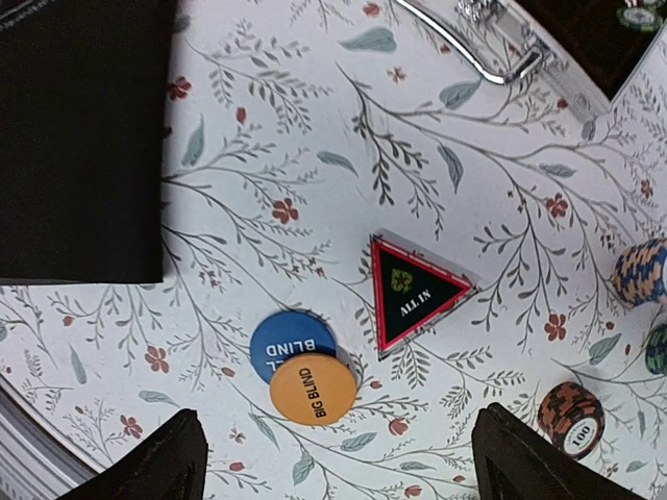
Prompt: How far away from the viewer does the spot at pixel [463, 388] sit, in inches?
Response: The camera is 7.6in from the spot at pixel [463, 388].

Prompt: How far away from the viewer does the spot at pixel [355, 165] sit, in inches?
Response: The camera is 7.5in from the spot at pixel [355, 165].

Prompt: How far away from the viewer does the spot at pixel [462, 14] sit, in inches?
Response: The camera is 7.1in from the spot at pixel [462, 14].

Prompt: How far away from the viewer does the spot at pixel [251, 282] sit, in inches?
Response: The camera is 7.6in from the spot at pixel [251, 282].

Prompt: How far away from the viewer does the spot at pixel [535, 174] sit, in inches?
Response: The camera is 7.4in from the spot at pixel [535, 174].

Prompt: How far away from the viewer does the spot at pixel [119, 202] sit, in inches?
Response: The camera is 7.1in from the spot at pixel [119, 202].

